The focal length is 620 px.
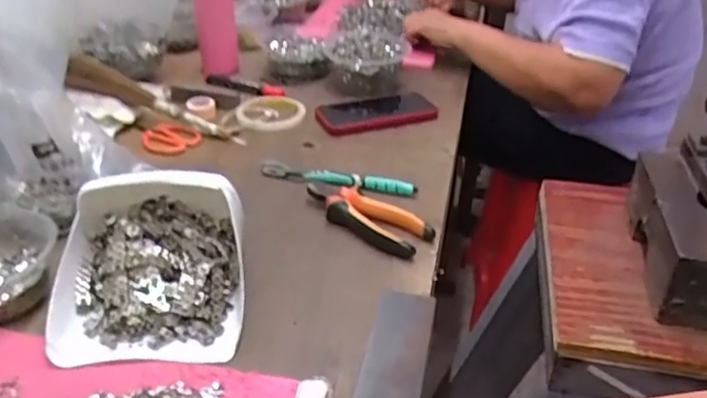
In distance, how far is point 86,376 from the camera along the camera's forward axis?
464 millimetres

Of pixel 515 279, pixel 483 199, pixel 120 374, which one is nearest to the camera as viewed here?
pixel 120 374

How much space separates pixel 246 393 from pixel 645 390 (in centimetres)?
36.8

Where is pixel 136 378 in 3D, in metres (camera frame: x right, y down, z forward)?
(-0.163, 0.135, 0.466)

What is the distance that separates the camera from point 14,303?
51.5 centimetres

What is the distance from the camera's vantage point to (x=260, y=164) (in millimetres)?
756

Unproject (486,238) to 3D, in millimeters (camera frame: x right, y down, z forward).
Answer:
(344, 102, 1603)

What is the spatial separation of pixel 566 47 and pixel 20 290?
815 mm

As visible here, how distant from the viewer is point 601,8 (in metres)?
0.971

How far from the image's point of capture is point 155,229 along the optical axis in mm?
550

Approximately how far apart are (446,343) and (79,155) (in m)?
1.006

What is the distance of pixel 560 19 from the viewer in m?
0.977

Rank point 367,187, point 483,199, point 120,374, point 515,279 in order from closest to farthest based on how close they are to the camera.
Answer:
point 120,374 < point 367,187 < point 515,279 < point 483,199

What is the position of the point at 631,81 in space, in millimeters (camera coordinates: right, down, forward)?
(463, -196, 1031)

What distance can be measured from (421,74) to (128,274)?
2.087 ft

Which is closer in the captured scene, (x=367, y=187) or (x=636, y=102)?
(x=367, y=187)

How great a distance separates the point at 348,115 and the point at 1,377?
23.12 inches

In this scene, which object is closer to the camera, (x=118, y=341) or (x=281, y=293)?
(x=118, y=341)

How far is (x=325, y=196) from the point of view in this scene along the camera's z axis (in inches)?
26.93

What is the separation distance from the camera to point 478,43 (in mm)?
1006

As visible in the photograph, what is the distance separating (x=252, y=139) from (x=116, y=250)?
1.051ft

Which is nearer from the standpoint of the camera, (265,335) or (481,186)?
(265,335)

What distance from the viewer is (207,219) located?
60.3 centimetres
